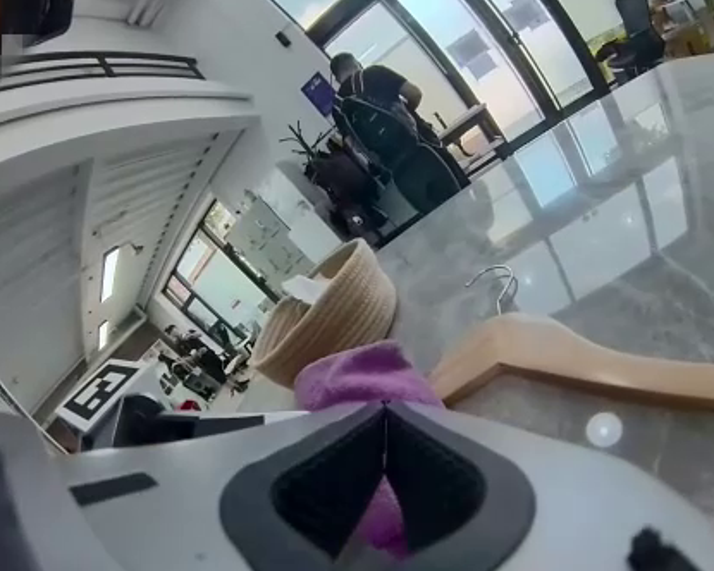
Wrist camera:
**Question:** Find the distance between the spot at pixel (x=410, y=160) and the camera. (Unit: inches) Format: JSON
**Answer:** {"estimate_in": 54.1}

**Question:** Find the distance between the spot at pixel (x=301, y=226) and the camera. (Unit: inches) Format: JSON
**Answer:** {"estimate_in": 118.9}

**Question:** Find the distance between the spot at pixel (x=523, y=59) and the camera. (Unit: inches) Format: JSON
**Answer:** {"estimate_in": 80.8}

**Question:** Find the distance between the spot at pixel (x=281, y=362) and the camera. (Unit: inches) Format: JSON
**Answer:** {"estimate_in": 10.4}

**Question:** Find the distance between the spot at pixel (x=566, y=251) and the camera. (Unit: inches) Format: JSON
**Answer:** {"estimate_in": 7.6}

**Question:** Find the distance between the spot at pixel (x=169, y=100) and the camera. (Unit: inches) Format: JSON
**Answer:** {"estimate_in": 71.8}

